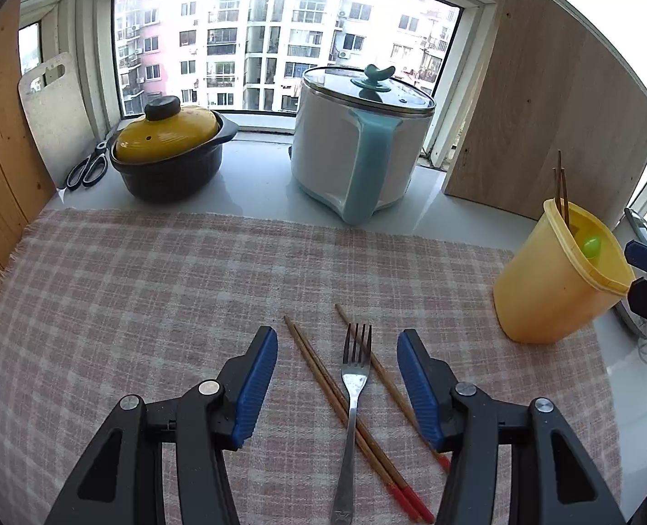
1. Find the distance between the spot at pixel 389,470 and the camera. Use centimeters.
17.2 centimeters
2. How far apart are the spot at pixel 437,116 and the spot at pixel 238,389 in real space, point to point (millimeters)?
511 millimeters
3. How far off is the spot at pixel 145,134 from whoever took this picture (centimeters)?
26.0 centimeters
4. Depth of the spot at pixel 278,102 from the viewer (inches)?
17.9 inches
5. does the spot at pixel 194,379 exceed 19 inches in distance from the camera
no
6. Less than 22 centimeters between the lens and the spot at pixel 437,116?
no
